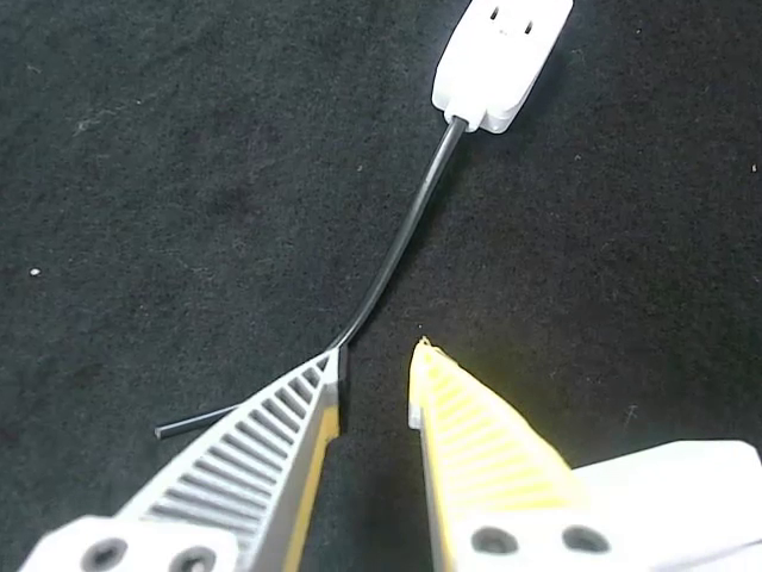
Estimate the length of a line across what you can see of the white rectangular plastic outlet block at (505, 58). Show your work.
Actual size ≈ 3.0 cm
Edges: (454, 33), (538, 75)
Size in pixels = √((538 - 454)² + (75 - 33)²) = 94 px
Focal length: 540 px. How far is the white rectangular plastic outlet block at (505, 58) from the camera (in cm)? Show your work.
Depth = focal length · actual size / size in pixels = 540 · 3.0 / 94 = 17.2 cm
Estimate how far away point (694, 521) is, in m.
0.122
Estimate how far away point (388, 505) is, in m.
0.147
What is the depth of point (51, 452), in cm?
14.8
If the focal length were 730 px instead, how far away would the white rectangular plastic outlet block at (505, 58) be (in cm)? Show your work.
Depth = focal length · actual size / size in pixels = 730 · 3.0 / 94 = 23.3 cm
